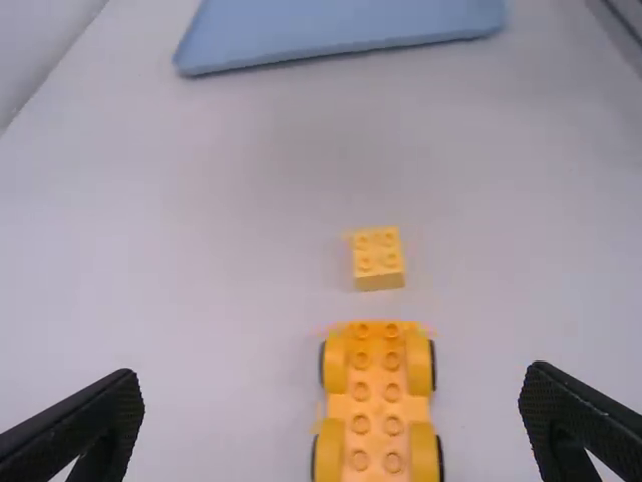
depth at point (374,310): 25.0 centimeters.
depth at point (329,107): 38.4 centimeters.
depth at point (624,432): 6.3 centimeters.
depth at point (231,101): 41.8 centimeters.
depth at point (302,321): 25.4 centimeters.
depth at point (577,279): 24.0 centimeters.
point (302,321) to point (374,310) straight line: 4.7 centimeters.
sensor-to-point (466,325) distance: 23.5 centimeters.
